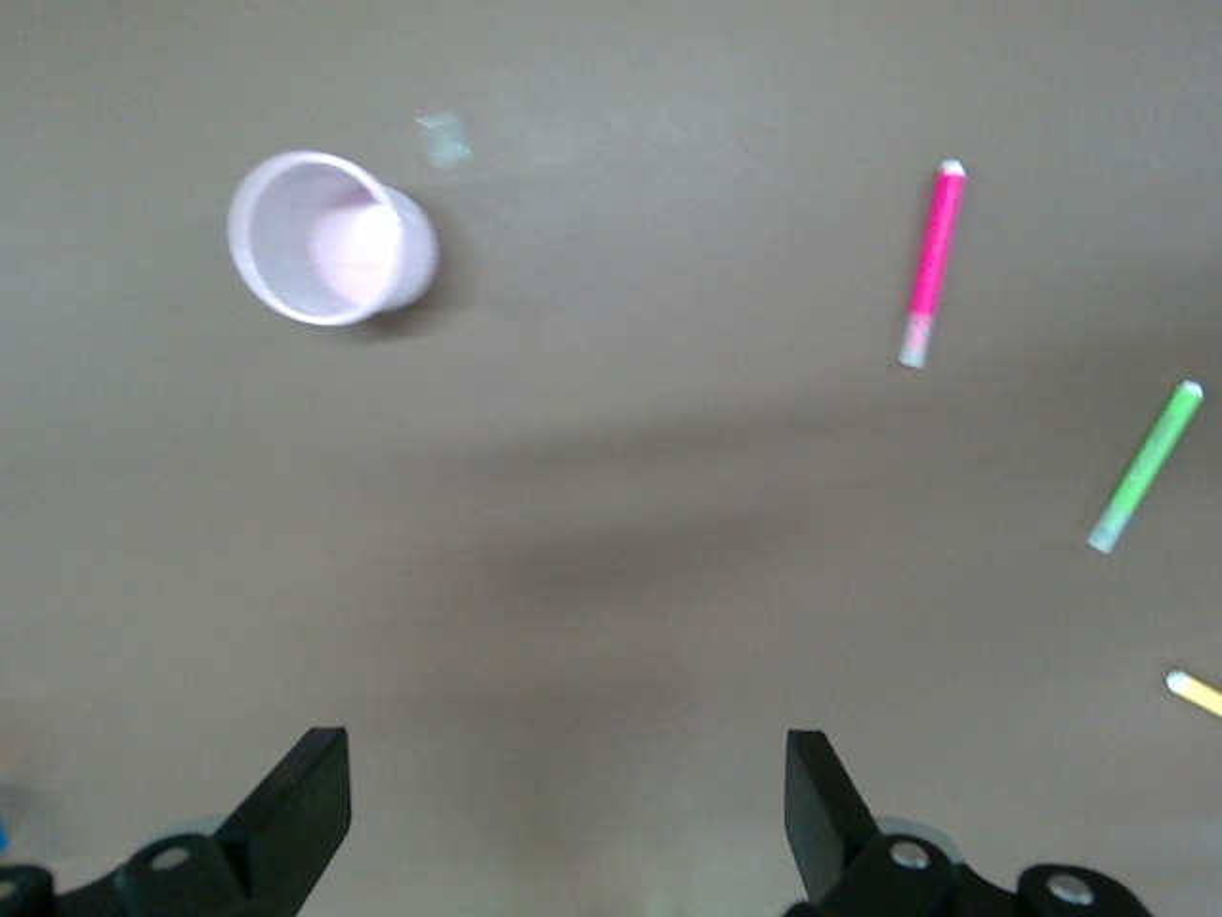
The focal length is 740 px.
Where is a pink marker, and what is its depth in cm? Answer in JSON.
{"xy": [932, 264], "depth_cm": 47.8}
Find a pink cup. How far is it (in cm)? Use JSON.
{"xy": [325, 241], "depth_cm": 46.9}
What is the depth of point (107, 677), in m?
0.56
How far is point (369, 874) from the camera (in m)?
0.62
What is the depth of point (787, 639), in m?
0.56
